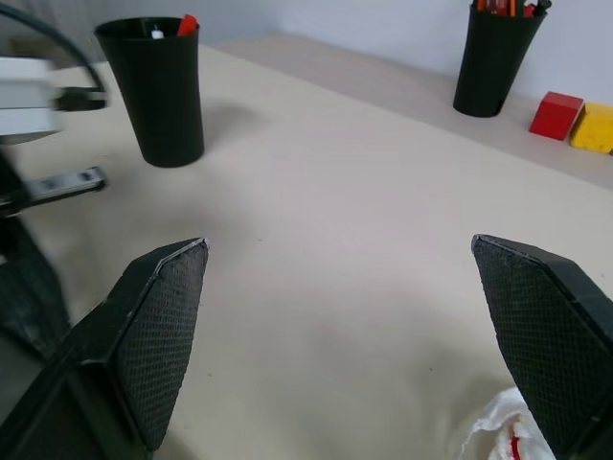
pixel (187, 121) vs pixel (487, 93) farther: pixel (487, 93)
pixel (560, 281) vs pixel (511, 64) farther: pixel (511, 64)
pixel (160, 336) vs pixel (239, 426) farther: pixel (239, 426)
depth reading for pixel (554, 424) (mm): 67
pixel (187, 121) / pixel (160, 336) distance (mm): 311
